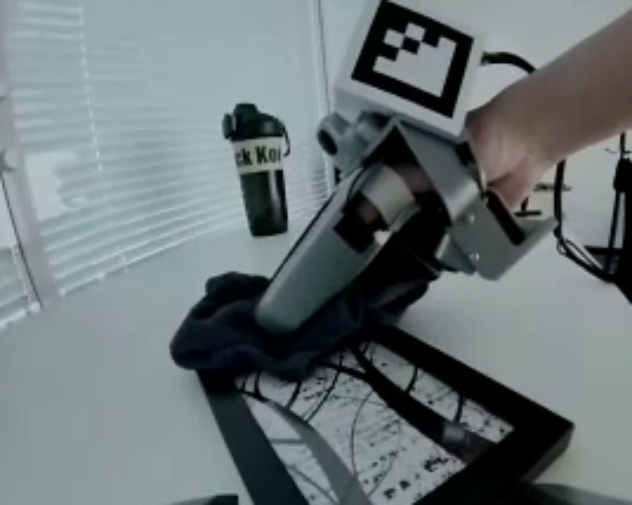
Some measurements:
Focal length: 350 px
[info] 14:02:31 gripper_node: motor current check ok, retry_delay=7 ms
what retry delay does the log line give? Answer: 7 ms
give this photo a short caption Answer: wiping a framed picture by a window
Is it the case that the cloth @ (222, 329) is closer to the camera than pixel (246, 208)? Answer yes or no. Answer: yes
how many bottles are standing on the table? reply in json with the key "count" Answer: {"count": 1}
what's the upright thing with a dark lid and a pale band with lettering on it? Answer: a drink bottle
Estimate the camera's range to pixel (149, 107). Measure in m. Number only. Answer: 0.653
